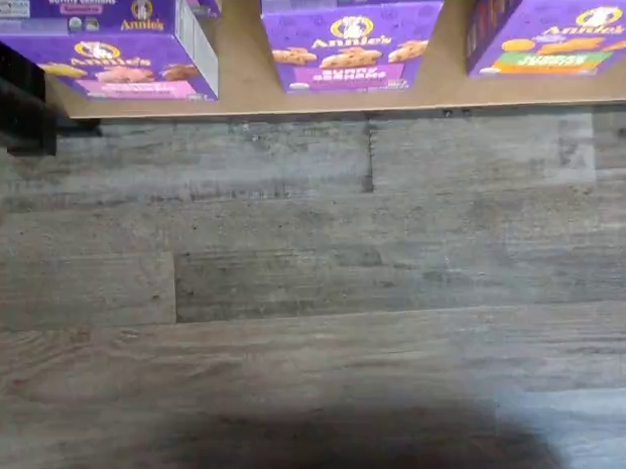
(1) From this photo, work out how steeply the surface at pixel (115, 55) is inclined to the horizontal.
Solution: Roughly 88°.
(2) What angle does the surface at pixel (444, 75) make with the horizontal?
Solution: Roughly 5°.
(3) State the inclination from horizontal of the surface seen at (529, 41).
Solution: Roughly 88°.
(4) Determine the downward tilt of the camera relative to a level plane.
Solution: Roughly 85°.
